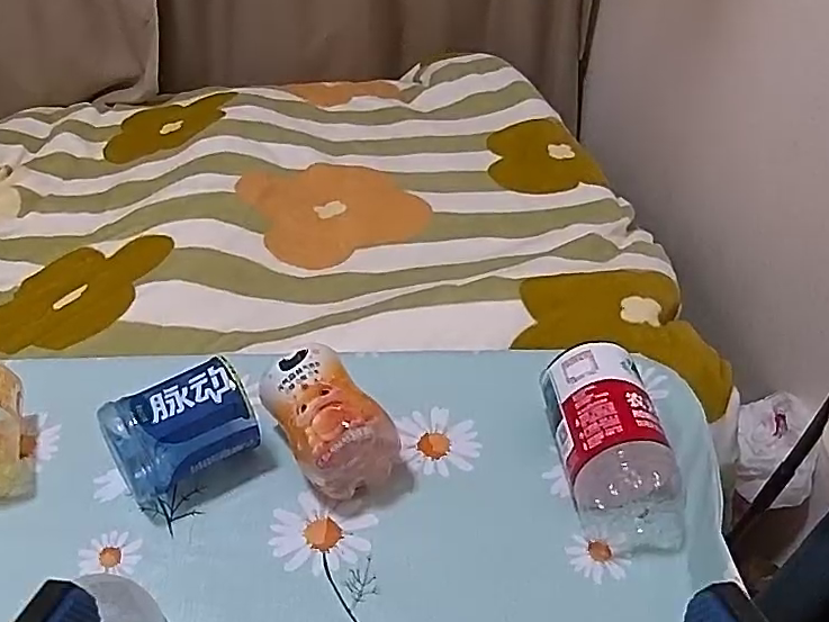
In a Ken Burns effect going from the blue cup near [183, 425] to the red-label cup near [606, 434], does the view drift left or right?
1. left
2. right
2. right
If this photo is mirrored horizontally, which side of the orange cup near [335, 431] will the blue cup near [183, 425] be on, left or right?
1. right
2. left
1. right
In a horizontally flipped copy of this photo, which side would the red-label cup near [606, 434] be on compared with the orange cup near [335, 431], right or left?
1. right
2. left
2. left
